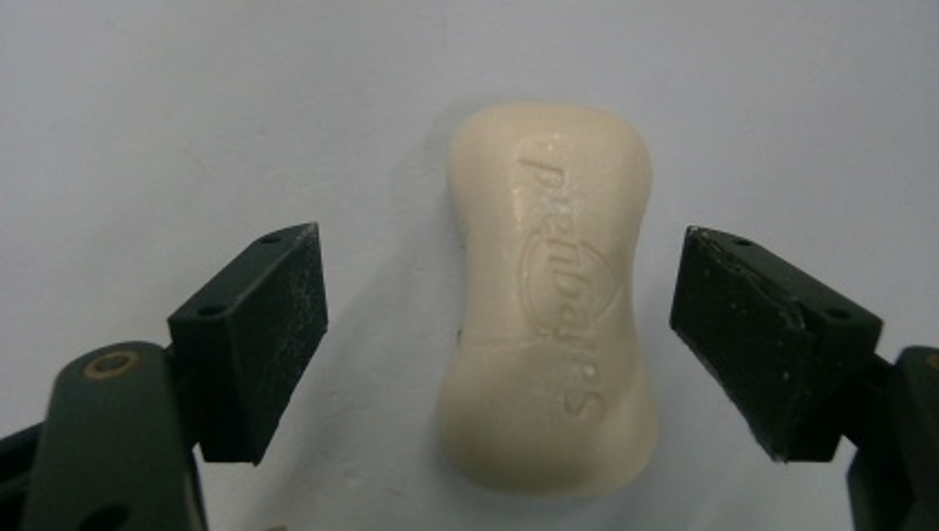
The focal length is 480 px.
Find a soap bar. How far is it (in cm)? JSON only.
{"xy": [545, 408], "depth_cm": 10.1}
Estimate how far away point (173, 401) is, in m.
0.063
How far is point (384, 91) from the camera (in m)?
0.142
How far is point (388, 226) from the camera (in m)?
0.136
